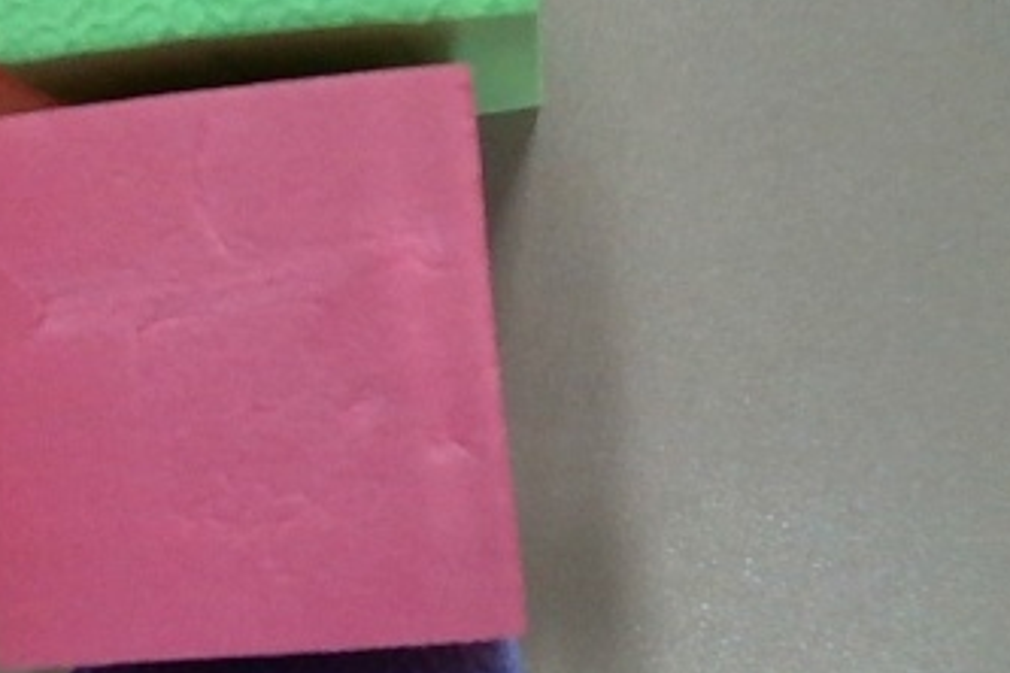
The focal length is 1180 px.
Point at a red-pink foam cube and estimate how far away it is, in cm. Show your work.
Position in the image: (222, 310)
Endpoints: (195, 91), (252, 652)
Apparent size = √((252 − 195)² + (652 − 91)²) = 564 px
True size ≈ 5.8 cm
Depth = focal length × true size / apparent size = 1180 × 5.8 / 564 = 12.1 cm
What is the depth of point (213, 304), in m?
0.120
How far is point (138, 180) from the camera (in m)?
0.120
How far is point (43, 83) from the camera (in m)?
0.127
